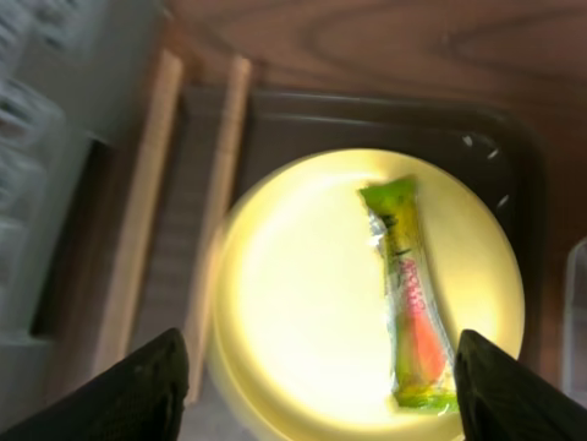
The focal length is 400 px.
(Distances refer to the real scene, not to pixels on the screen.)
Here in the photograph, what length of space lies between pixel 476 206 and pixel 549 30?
0.15m

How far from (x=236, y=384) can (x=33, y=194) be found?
0.18 metres

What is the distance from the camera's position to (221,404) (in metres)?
0.26

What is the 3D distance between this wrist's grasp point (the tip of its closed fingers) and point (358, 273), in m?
0.17

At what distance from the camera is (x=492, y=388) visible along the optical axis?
7.3 centimetres

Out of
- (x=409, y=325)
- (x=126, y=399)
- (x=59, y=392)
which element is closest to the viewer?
(x=126, y=399)

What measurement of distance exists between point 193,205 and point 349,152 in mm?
120

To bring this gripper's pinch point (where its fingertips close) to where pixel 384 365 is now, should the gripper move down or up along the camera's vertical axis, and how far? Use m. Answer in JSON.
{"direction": "down", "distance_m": 0.054}

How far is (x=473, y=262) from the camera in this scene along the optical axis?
23.2 centimetres

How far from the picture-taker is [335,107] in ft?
0.95

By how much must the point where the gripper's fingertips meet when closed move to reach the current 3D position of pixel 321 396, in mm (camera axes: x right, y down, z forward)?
(12, 74, 149)

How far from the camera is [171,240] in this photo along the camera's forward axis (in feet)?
0.96

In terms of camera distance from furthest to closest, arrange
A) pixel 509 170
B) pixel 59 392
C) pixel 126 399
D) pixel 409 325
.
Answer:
1. pixel 59 392
2. pixel 509 170
3. pixel 409 325
4. pixel 126 399

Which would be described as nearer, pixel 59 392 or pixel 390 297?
pixel 390 297

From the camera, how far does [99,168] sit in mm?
309

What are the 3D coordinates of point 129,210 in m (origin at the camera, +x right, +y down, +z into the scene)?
(-0.123, -0.008, 0.306)

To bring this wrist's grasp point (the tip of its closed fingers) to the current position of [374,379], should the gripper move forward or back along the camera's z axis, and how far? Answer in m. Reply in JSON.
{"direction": "forward", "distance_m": 0.144}

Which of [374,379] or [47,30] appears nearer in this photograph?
[374,379]

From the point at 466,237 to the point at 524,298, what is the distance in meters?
0.05

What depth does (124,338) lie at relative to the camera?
28.2 cm

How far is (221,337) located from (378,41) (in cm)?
24.3

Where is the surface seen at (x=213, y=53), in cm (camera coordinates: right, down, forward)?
(-6.6, -13.9, 33.4)

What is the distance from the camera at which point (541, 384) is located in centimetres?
6.5

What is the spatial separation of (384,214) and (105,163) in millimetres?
215

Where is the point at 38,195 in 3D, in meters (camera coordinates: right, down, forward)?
(-0.168, -0.017, 0.270)

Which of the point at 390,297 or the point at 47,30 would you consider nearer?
the point at 390,297

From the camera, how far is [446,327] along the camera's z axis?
229 millimetres
